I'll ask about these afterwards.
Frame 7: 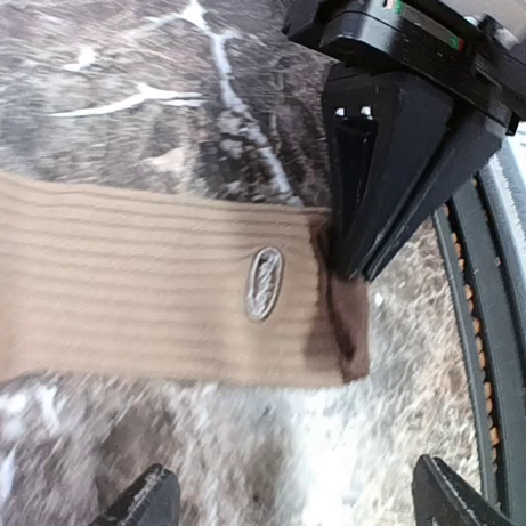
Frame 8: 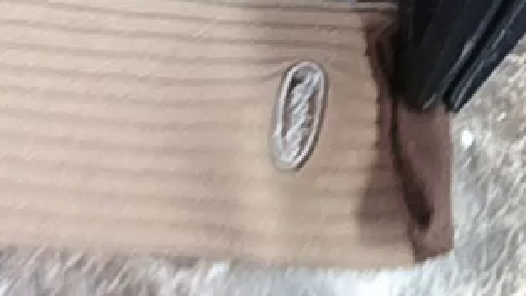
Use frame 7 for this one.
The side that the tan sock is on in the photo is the left.
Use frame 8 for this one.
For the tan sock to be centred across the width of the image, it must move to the right.
